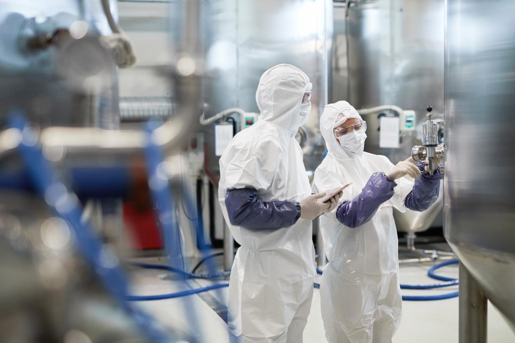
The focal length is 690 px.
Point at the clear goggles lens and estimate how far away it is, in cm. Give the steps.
Position in the image: (349, 128)
Opposite edges: (334, 133), (366, 124)
Span in pixels = √((366 - 334)² + (133 - 124)²) = 33 px
Actual span ≈ 17.6 cm
Distance = focal length × actual span / span in pixels = 690 × 17.6 / 33 = 368.0 cm
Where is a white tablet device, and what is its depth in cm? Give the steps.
Position in the image: (332, 193)
Opposite edges: (318, 201), (351, 182)
Span in pixels = √((351 - 318)² + (201 - 182)²) = 38 px
Actual span ≈ 18.2 cm
Distance = focal length × actual span / span in pixels = 690 × 18.2 / 38 = 330.5 cm
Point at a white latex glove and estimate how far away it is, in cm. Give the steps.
Position in the image: (403, 170)
Opposite edges: (386, 174), (417, 167)
Span in pixels = √((417 - 386)² + (174 - 167)²) = 32 px
Actual span ≈ 15.9 cm
Distance = focal length × actual span / span in pixels = 690 × 15.9 / 32 = 342.8 cm
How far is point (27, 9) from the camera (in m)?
1.974
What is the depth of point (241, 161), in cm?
322.1
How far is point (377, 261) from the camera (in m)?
3.563
